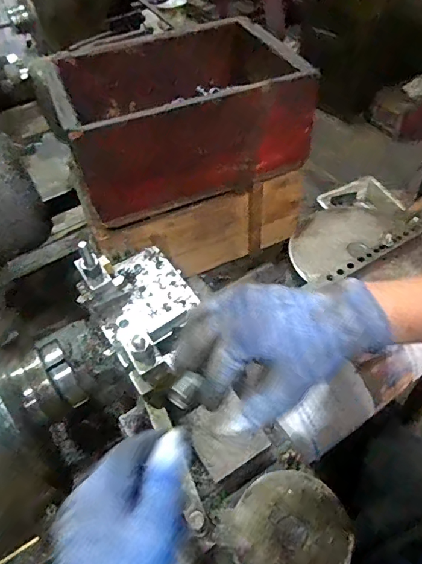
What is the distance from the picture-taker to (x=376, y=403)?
616 millimetres

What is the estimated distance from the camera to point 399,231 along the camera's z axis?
625 mm

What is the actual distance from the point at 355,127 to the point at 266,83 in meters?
2.008

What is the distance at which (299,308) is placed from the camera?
289 millimetres

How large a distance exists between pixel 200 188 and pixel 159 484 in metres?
0.480

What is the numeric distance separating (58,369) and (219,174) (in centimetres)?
38.4

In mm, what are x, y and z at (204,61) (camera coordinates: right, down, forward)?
(-12, -372, 736)

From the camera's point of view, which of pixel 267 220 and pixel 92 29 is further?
pixel 92 29

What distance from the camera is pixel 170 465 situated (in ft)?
0.874

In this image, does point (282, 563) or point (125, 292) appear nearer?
point (282, 563)

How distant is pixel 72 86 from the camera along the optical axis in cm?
70.1

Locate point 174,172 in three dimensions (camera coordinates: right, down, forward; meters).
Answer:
(-0.054, -0.162, 0.644)

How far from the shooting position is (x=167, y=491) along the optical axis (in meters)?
0.261

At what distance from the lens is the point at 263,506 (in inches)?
15.46

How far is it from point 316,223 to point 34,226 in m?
0.425

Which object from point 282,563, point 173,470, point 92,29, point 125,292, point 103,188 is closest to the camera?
point 173,470

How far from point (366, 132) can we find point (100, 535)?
8.269 ft

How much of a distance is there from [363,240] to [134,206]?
337mm

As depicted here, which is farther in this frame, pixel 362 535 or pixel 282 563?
pixel 362 535

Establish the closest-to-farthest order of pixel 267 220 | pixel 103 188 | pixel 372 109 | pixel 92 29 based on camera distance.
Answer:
1. pixel 103 188
2. pixel 267 220
3. pixel 92 29
4. pixel 372 109

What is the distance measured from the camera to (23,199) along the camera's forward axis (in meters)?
0.607

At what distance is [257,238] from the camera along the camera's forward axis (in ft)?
2.596

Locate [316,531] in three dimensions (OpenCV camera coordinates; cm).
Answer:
(9.0, 21.4, 37.4)
